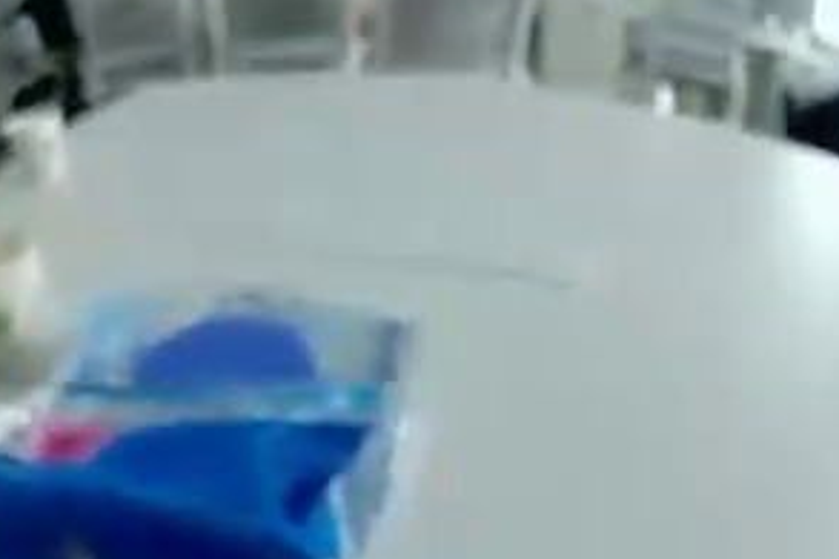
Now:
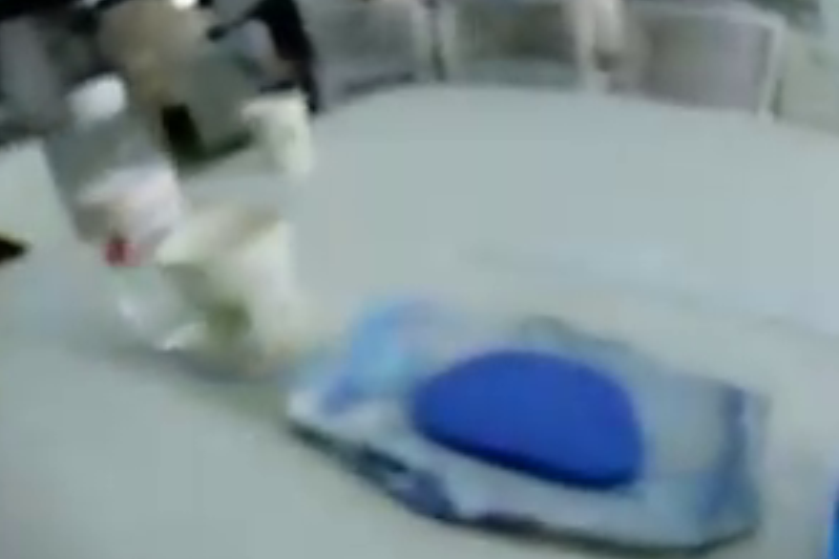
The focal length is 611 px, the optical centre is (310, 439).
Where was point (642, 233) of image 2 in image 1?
[346, 205]
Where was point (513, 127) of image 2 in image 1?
[249, 116]
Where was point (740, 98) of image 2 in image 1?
[494, 61]
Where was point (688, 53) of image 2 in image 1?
[444, 20]
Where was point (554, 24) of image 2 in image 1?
[314, 1]
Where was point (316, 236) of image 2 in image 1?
[66, 242]
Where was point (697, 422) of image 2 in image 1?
[362, 358]
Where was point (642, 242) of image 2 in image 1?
[344, 213]
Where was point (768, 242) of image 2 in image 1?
[466, 198]
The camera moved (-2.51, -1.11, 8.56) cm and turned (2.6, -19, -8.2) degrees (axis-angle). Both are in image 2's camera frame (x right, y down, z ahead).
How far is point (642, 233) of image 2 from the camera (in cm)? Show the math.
In image 1: (346, 205)
Lens distortion: too large to triangulate
Estimated depth ≈ 38.5 cm
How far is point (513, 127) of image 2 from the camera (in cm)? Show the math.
In image 1: (249, 116)
Lens distortion: too large to triangulate
Estimated depth ≈ 64.4 cm
